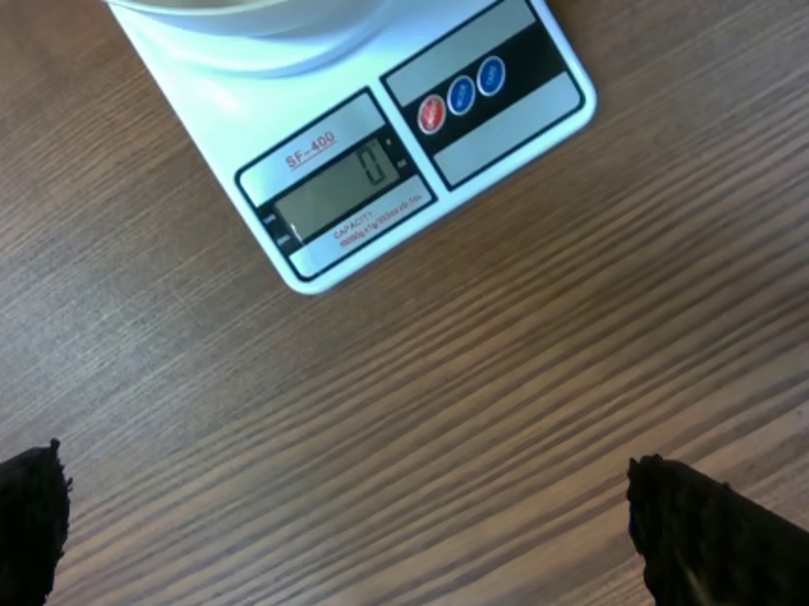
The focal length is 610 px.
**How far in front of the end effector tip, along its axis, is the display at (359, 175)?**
17.6 centimetres

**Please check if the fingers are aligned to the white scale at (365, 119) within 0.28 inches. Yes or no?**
no

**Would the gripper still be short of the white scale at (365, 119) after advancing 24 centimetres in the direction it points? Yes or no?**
no

